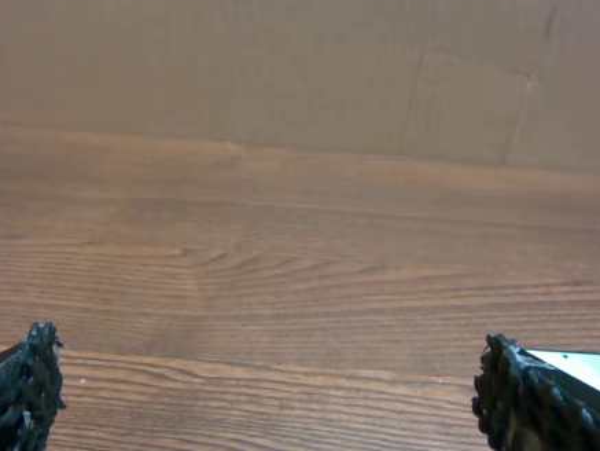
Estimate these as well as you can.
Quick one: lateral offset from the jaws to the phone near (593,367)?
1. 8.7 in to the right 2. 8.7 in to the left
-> 1.
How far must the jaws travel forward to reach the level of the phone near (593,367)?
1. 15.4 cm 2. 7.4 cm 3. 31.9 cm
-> 1.
